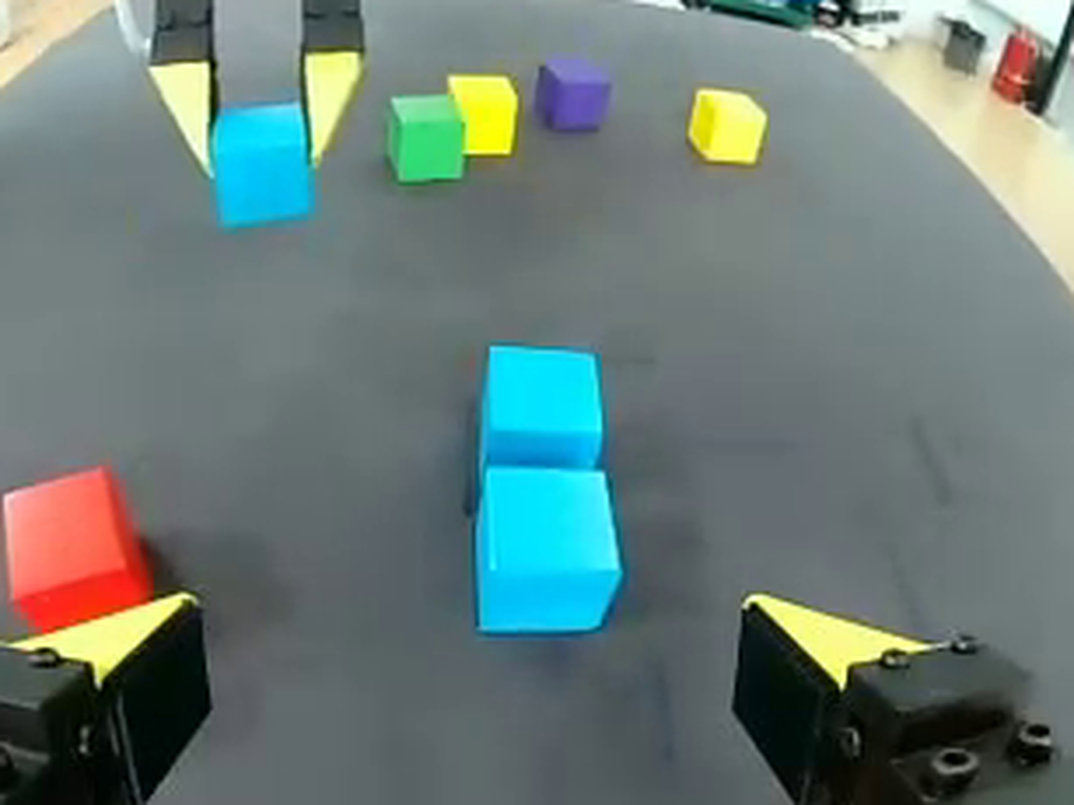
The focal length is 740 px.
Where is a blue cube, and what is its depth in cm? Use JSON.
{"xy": [550, 565], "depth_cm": 15.7}
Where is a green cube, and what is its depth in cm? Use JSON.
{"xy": [425, 120], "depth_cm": 31.7}
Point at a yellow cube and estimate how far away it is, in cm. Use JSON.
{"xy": [729, 120], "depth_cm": 37.1}
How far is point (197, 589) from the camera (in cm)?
17.1
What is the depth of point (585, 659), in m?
0.169
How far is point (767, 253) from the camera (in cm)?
31.8
